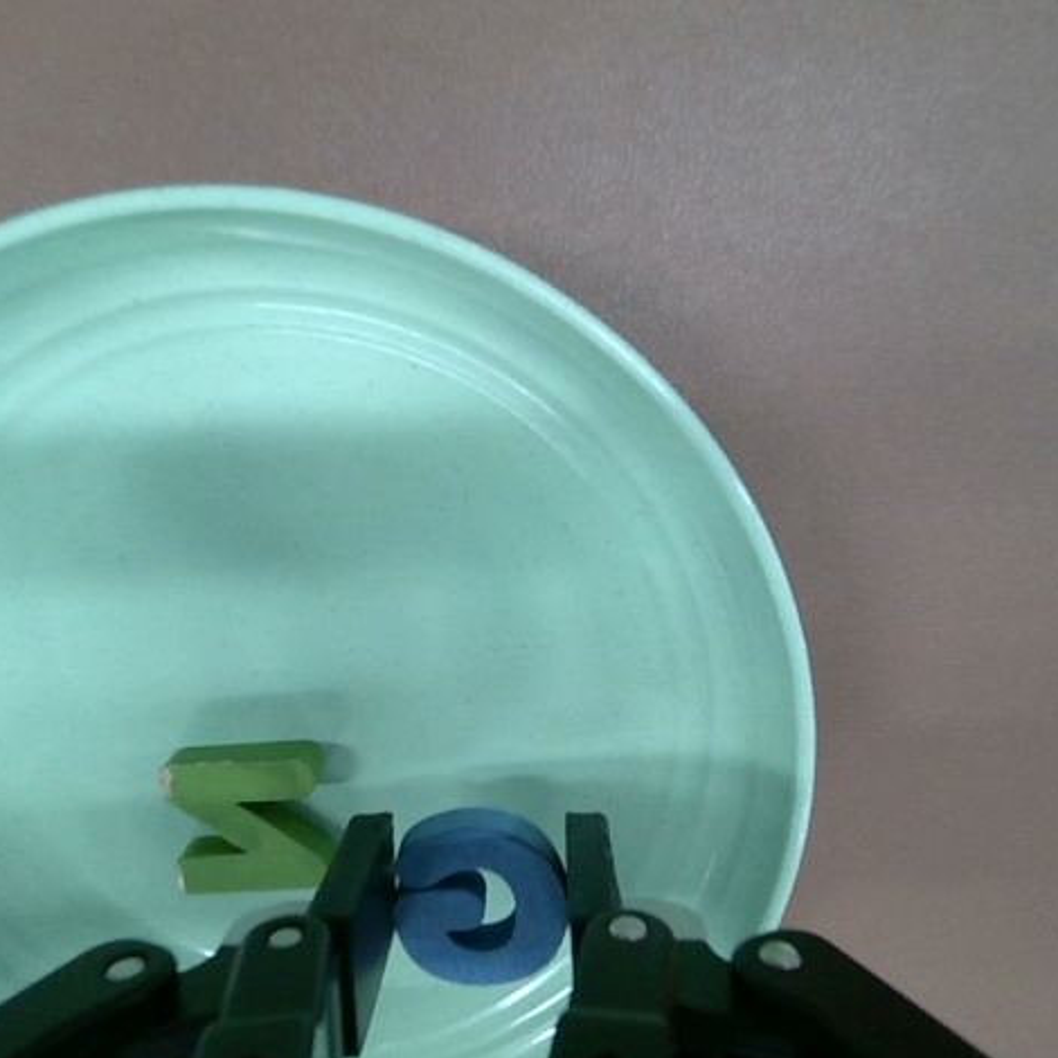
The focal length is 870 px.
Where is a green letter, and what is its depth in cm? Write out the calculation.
Pixel: (248, 816)
Edge pixels: (244, 743), (253, 889)
Apparent span = sqrt((253 - 244)^2 + (889 - 743)^2) = 146 px
Real span ≈ 3.0 cm
Distance = focal length * real span / apparent span = 870 * 3.0 / 146 = 17.9 cm
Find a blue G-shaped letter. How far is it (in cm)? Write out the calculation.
Pixel: (471, 897)
Edge pixels: (482, 809), (482, 984)
Apparent span = 984 - 809 = 175 px
Real span ≈ 3.0 cm
Distance = focal length * real span / apparent span = 870 * 3.0 / 175 = 14.9 cm
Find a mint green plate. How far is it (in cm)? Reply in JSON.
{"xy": [554, 566], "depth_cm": 16.6}
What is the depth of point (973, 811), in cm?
18.2
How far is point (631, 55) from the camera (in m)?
0.151
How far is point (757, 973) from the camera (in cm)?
10.6
